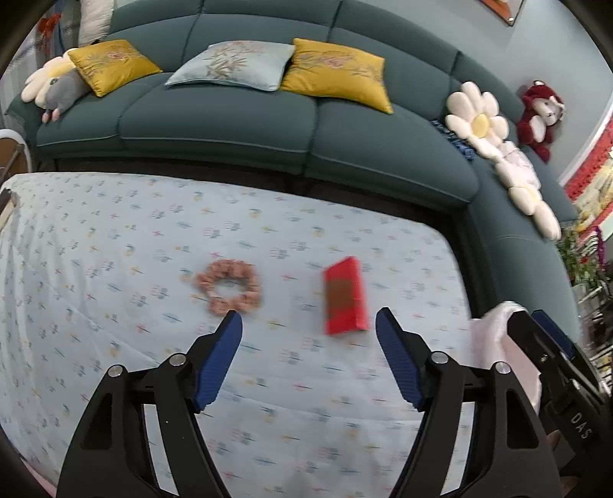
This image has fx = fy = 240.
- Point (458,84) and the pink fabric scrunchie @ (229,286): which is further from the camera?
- Point (458,84) lies farther out.
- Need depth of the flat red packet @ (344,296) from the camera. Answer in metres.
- I'd say 0.270 metres.
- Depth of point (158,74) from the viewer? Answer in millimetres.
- Looks like 736 millimetres.
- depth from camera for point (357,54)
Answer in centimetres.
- That's 75.4 centimetres.
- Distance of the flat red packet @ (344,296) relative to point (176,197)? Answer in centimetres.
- It comes to 29.1 centimetres.
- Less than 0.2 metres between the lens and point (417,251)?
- No
